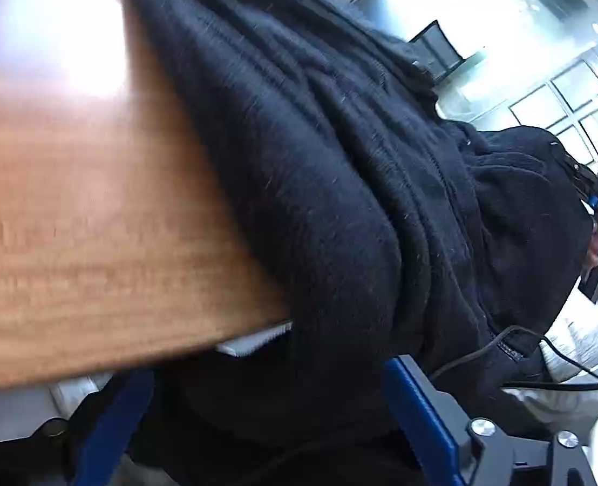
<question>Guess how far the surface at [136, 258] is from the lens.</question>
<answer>approximately 7.4 cm</answer>
